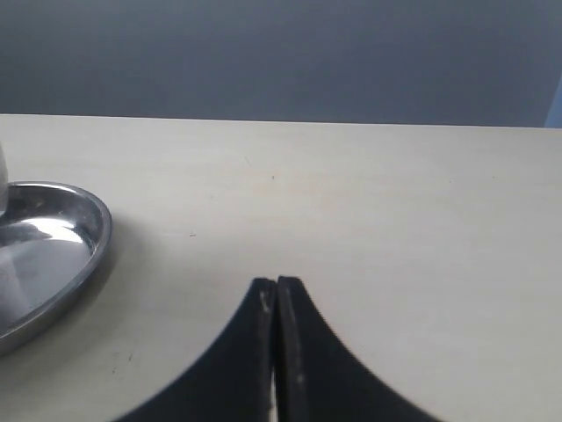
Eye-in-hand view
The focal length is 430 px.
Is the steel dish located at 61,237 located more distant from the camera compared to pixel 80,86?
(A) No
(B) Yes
(A)
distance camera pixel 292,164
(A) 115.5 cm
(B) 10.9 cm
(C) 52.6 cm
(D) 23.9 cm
(C)
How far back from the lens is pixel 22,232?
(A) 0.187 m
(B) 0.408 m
(B)
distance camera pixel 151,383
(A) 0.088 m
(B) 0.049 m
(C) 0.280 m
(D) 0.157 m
(C)
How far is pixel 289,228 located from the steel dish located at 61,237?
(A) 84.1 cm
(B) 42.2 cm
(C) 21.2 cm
(C)
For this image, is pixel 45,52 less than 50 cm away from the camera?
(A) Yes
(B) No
(B)
